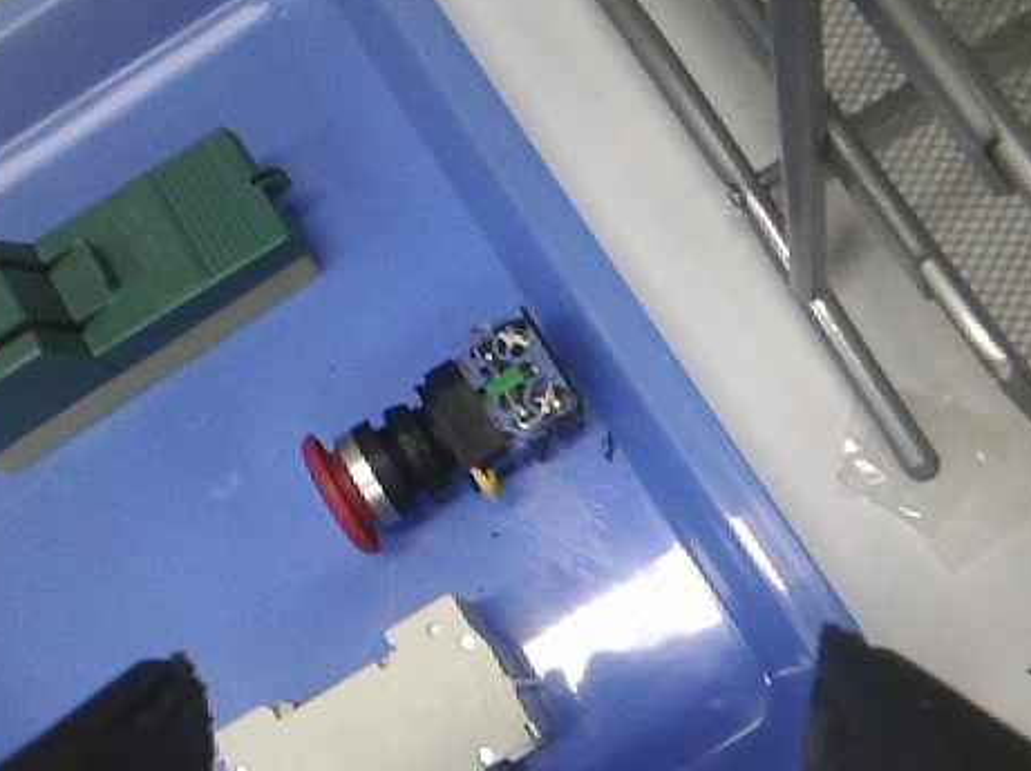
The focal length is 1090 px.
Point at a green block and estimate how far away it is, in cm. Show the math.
Position in the image: (45, 331)
Edge pixels: (67, 224), (162, 373)
Size in the image = sqrt((162 - 67)^2 + (373 - 224)^2) = 177 px
Actual size: about 5.0 cm
Depth = focal length * actual size / size in the image = 1090 * 5.0 / 177 = 30.8 cm
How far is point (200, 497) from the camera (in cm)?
33.5
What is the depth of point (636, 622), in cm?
31.0
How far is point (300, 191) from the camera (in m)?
0.350
